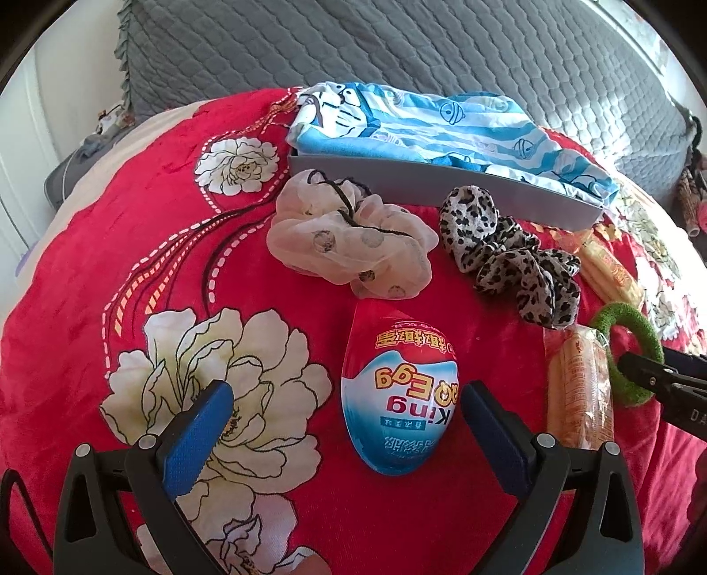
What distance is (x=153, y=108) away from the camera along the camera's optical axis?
1.327 ft

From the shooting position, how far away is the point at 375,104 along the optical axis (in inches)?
11.45

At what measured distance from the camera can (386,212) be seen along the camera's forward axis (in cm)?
14.5

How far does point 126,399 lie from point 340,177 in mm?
193

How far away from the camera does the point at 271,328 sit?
13.8 cm

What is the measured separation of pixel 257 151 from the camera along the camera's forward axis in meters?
0.238

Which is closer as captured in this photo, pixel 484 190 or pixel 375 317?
pixel 375 317

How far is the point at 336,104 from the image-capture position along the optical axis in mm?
242

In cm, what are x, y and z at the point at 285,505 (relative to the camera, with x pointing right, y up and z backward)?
(-2.3, -7.4, -7.8)

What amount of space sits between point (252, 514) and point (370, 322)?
0.094 metres

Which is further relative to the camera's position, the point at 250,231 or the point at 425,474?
the point at 250,231

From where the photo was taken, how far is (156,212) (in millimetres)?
170

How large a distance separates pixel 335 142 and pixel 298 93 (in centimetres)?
30.9

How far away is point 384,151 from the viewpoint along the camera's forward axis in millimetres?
166

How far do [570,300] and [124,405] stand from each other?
232 millimetres

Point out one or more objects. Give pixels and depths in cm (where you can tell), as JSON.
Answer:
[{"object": "leopard scrunchie", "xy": [507, 256], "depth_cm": 12.2}, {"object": "sheer beige scrunchie", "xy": [348, 239], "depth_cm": 9.9}, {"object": "green ring", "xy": [627, 319]}, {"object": "grey tray", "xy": [442, 186], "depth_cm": 18.2}, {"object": "blue striped cloth", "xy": [420, 124], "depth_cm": 29.5}]

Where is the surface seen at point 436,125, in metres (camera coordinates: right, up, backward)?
(0.118, 0.240, -0.299)

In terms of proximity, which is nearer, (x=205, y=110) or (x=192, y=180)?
(x=192, y=180)
